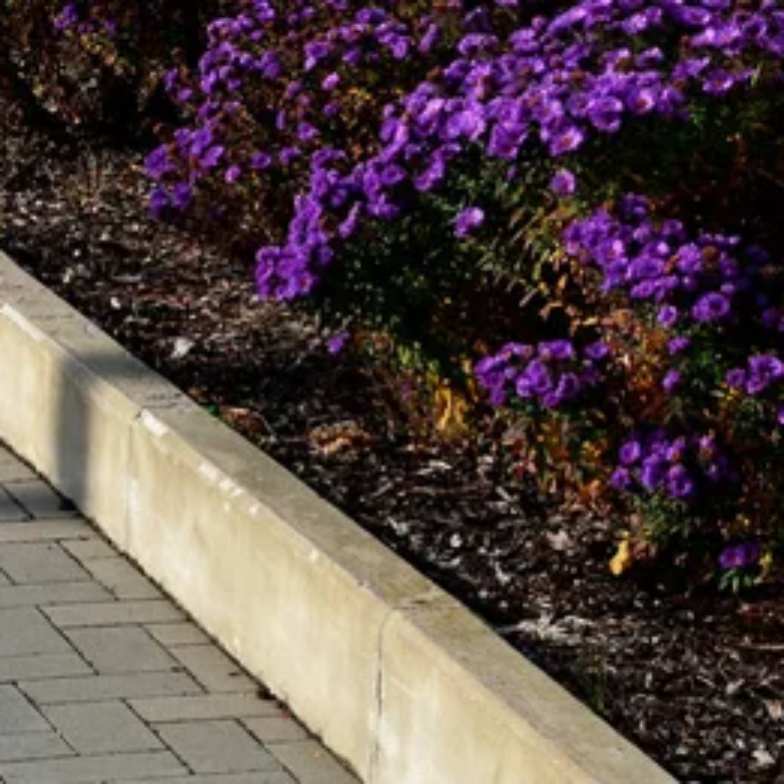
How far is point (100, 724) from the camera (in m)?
5.297
